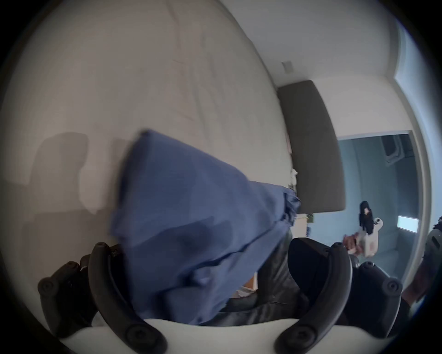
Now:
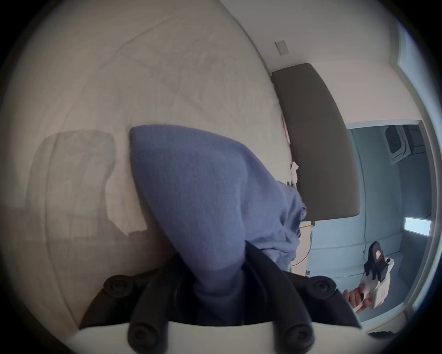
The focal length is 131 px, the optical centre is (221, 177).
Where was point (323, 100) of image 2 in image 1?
[321, 116]
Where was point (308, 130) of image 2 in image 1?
[306, 142]
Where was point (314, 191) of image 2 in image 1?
[309, 191]
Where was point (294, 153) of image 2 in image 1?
[294, 161]
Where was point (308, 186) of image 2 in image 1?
[305, 187]
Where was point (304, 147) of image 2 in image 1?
[302, 156]
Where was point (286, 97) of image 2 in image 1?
[289, 112]
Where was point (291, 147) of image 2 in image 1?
[292, 156]
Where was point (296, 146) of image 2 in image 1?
[297, 155]
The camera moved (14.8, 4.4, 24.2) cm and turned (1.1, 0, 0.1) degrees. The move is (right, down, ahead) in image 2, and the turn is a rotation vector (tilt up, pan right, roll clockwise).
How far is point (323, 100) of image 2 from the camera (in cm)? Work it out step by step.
Same point in image 1: (321, 116)
Lens distortion: too large to triangulate
Depth by eye ~ 73.1 cm
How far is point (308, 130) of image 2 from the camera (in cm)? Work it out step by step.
Same point in image 1: (306, 142)
Lens distortion: too large to triangulate
Depth by eye ~ 80.9 cm
